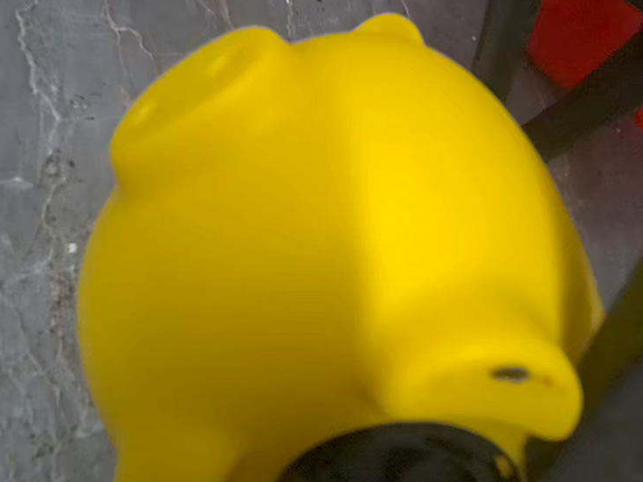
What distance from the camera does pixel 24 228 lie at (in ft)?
0.485

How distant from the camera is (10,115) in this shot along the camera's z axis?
15.0 centimetres

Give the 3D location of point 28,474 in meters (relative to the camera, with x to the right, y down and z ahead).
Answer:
(-0.067, 0.049, 0.141)

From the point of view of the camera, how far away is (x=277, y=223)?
0.085 m

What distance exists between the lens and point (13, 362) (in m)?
0.142

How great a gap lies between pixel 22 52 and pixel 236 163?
103 mm

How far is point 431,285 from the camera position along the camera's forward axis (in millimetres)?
81

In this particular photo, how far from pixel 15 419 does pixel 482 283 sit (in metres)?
0.114

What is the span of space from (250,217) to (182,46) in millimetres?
116

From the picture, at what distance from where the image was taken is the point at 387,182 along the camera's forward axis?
3.37 inches

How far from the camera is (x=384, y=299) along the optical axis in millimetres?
81

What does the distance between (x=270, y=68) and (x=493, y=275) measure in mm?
44

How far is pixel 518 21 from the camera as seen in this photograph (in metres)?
0.132

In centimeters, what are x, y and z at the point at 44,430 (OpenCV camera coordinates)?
(-6.5, 4.0, 14.4)

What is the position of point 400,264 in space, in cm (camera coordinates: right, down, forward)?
(1.1, 0.3, 8.2)

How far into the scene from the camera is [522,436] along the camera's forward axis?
0.296 feet
